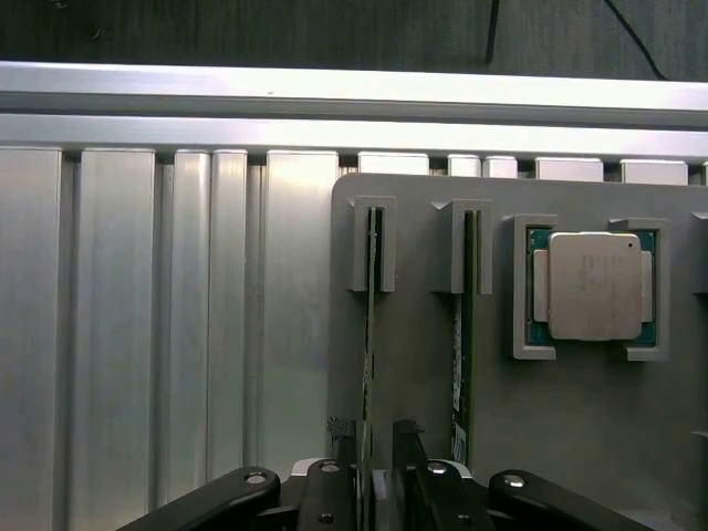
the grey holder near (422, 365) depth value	0.180 meters
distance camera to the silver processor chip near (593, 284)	0.171 meters
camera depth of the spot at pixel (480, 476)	0.180 meters
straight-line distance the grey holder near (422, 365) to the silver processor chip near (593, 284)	0.075 meters
